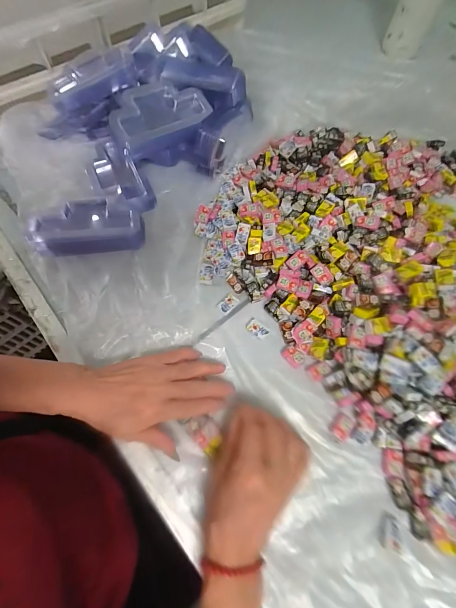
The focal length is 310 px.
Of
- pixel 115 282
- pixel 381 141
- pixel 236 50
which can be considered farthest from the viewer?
pixel 236 50

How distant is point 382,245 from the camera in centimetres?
38.7

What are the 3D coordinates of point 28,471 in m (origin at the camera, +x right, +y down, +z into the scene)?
(-0.196, 0.164, 0.299)

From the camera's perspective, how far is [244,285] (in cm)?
39.8

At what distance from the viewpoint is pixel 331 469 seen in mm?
326

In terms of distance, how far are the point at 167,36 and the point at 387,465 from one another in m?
0.650

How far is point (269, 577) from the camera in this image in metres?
0.281

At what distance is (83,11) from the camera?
457mm

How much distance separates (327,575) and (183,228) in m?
0.417

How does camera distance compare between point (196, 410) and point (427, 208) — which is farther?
point (427, 208)

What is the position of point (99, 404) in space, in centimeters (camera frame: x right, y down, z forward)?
(-12.8, 10.1, 30.5)

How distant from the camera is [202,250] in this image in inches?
16.54

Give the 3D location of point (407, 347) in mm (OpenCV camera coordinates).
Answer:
(195, 48, 332)

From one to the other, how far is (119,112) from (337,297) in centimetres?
37.1

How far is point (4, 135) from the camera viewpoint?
0.467 metres

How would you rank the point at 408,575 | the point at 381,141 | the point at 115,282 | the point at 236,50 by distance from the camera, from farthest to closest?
the point at 236,50
the point at 381,141
the point at 115,282
the point at 408,575

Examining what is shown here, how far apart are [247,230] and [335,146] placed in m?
0.197

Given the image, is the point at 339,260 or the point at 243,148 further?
the point at 243,148

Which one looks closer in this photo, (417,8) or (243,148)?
(243,148)

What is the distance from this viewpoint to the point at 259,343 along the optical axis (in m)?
0.371

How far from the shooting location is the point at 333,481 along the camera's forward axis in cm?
32.1

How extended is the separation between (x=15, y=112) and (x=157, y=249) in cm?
32.6

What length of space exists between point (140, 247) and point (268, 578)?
0.393 m
